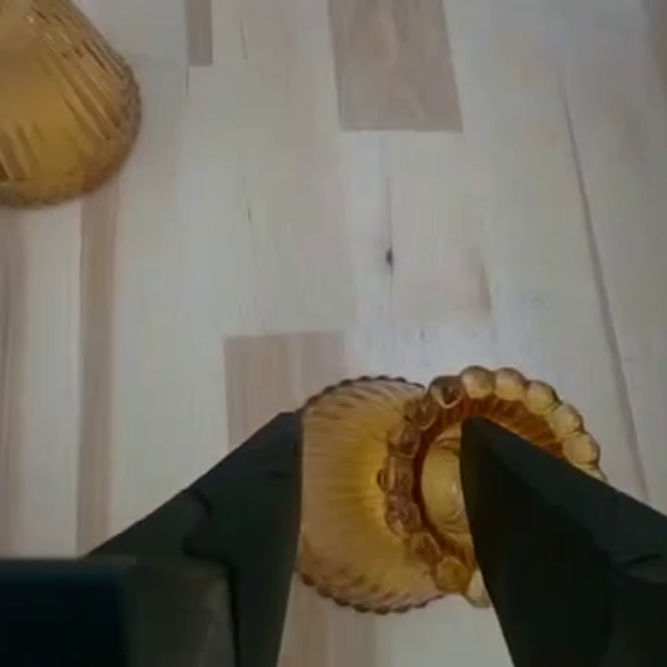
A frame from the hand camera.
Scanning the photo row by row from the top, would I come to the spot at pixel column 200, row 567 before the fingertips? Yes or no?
No
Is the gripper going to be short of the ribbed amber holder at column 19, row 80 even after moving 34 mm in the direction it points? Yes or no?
Yes
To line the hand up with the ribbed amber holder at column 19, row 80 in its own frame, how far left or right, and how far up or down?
Left 0.090 m, up 0.063 m
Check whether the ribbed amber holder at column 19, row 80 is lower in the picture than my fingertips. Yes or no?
No
